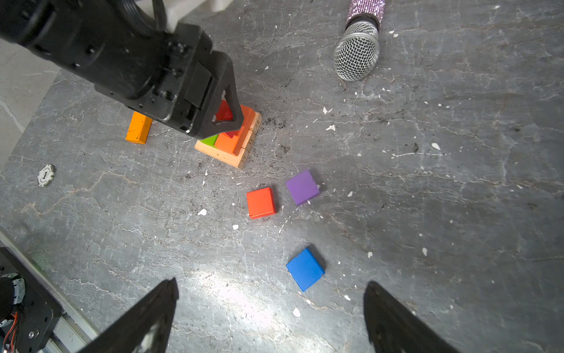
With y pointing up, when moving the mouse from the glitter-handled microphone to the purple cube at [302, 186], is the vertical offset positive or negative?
negative
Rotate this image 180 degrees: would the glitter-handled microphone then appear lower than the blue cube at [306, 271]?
yes
